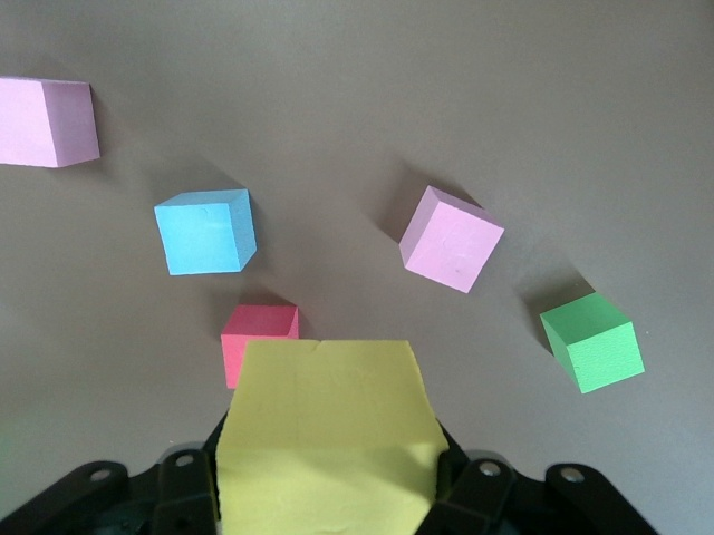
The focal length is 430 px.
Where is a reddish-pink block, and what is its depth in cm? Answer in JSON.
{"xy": [253, 322], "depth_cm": 41.2}
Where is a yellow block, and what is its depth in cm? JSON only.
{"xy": [330, 445], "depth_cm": 11.1}
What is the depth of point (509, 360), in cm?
46.8
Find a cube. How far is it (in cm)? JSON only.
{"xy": [48, 130], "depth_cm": 32.3}
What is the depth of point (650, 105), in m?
0.368
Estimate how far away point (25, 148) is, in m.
0.328
